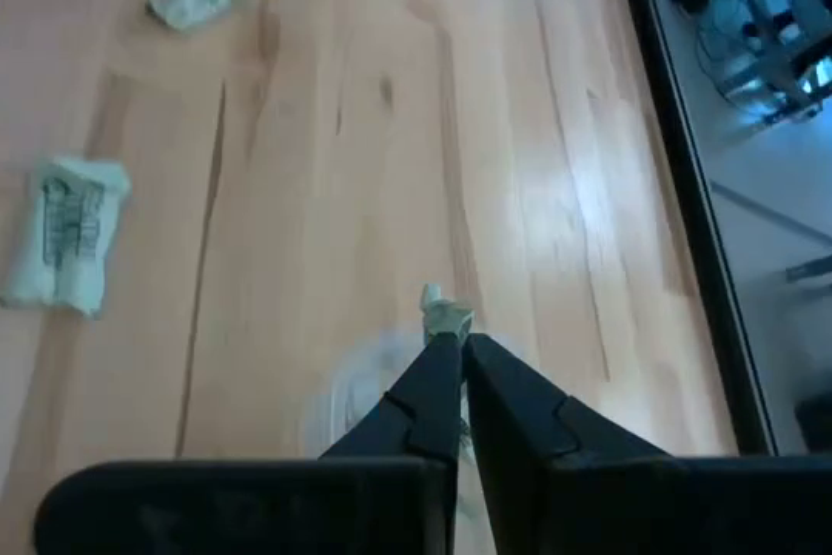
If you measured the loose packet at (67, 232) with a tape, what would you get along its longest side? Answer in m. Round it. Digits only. 0.05
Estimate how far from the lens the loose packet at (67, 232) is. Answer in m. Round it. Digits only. 0.17
